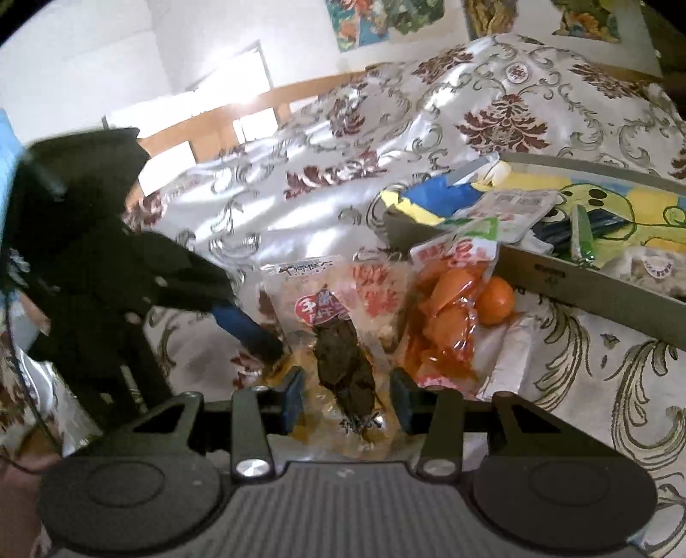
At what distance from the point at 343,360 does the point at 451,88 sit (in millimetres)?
622

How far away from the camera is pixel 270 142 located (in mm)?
551

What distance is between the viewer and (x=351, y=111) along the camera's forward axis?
2.120ft

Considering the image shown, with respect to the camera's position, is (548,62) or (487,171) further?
(548,62)

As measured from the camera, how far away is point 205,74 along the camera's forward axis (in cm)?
157.8

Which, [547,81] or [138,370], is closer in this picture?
[138,370]

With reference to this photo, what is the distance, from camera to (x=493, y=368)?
180 mm

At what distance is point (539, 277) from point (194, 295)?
234 mm

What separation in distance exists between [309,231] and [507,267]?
0.634ft

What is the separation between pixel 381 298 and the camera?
0.772 ft

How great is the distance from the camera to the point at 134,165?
140 millimetres

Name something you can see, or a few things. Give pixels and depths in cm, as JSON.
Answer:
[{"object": "tray", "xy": [600, 292], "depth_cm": 15.3}]

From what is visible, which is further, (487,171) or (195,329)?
(487,171)

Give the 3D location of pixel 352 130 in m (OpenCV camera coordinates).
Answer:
(0.011, -0.361, 0.618)

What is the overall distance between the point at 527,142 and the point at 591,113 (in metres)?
0.16

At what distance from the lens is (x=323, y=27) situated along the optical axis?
1010 mm

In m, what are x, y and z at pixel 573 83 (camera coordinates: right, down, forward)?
(0.440, -0.416, 0.391)

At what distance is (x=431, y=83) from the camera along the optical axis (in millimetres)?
538
